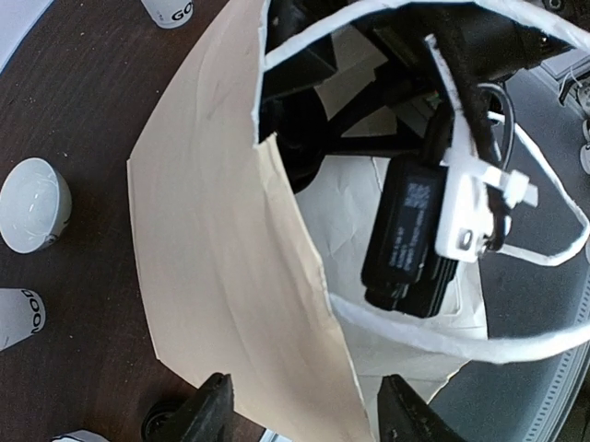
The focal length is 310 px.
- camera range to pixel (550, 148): 16.7 in.
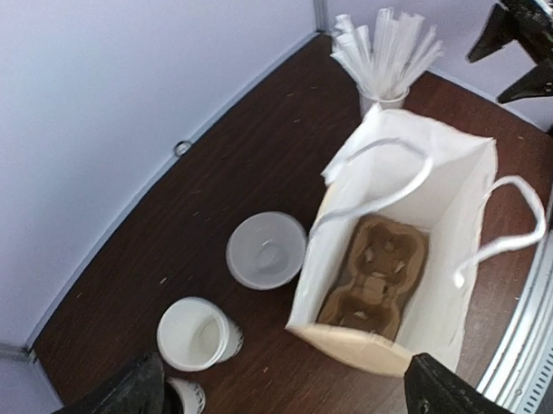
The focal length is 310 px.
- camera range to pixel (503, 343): 13.8 in.
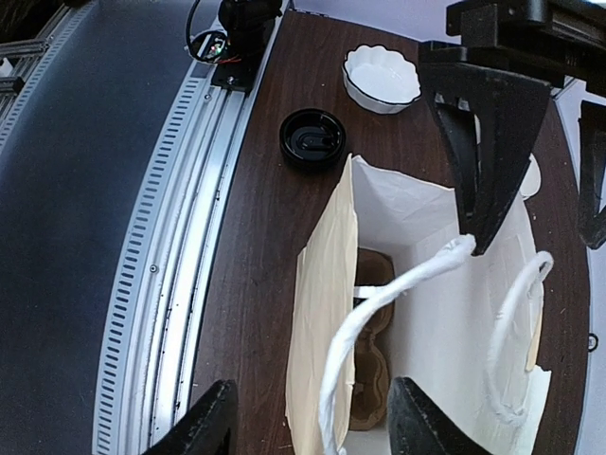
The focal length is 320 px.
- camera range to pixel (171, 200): 16.1 in.
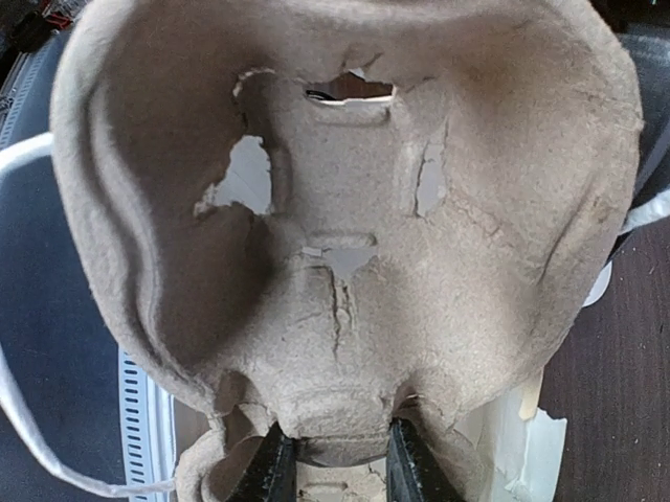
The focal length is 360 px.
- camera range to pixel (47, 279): 14.4 in.
